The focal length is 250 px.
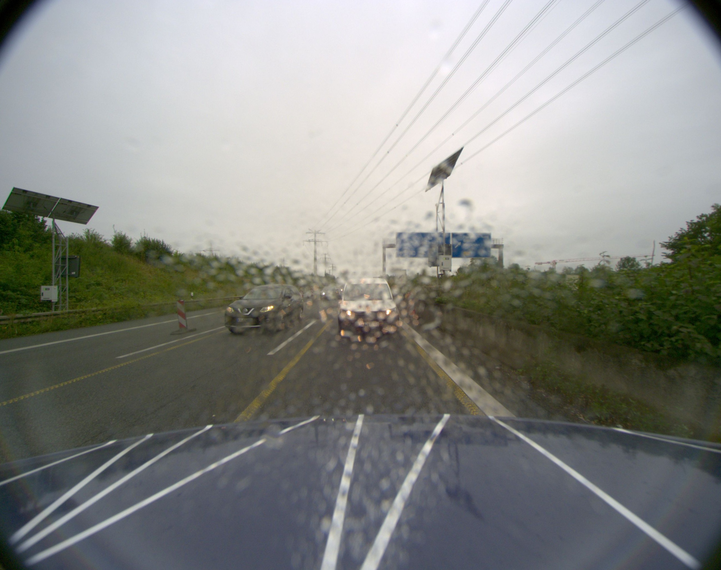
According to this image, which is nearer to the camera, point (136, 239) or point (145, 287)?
point (145, 287)

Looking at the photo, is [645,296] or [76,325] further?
[76,325]

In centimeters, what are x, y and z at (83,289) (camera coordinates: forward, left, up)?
(1550, 1704, -13)

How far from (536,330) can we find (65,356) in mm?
10992

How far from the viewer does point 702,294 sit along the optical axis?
219cm

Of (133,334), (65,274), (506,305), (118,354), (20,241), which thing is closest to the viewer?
(506,305)

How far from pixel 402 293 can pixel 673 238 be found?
35.5m

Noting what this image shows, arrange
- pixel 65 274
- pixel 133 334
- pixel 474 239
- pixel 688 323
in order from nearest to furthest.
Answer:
pixel 688 323 → pixel 133 334 → pixel 65 274 → pixel 474 239

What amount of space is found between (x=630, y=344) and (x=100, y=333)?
15.3 metres

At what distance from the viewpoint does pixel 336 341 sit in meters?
7.61

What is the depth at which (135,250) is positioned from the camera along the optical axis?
26198 mm

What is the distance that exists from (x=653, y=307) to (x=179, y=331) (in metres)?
11.5

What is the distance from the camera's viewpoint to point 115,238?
25225mm

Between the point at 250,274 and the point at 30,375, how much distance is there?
45.4 meters

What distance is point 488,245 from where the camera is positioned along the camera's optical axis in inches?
1680

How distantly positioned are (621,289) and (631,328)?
619 millimetres

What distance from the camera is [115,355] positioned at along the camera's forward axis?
6.69 m

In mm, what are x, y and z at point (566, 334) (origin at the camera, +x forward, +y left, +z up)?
(3464, -2794, -637)

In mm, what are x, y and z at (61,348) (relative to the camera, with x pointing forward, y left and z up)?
(7817, 9276, -1854)

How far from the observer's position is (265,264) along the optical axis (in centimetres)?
6429

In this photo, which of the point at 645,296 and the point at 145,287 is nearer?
the point at 645,296

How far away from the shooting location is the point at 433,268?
40.5 ft

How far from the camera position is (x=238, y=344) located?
25.5 ft
